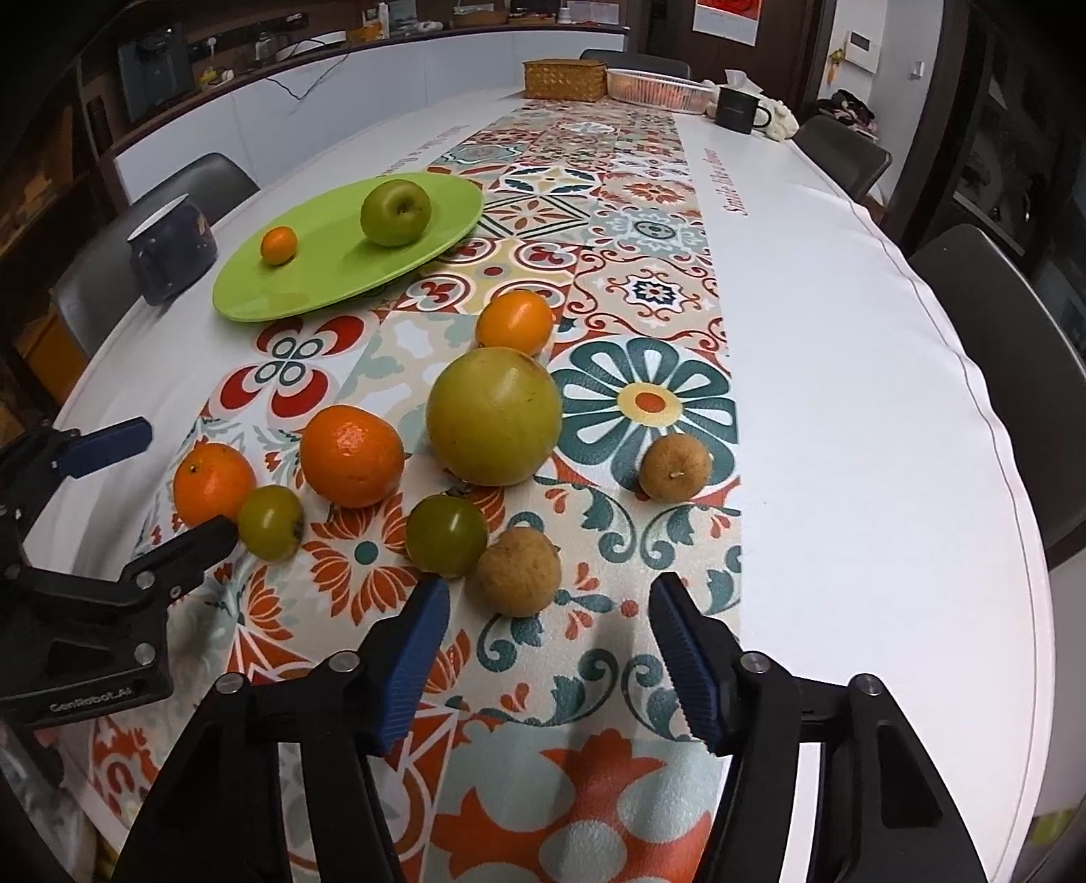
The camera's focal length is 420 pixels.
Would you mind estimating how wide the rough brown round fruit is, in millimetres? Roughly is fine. About 25 millimeters across.
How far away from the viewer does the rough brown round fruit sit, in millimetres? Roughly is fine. Looks like 120 millimeters.
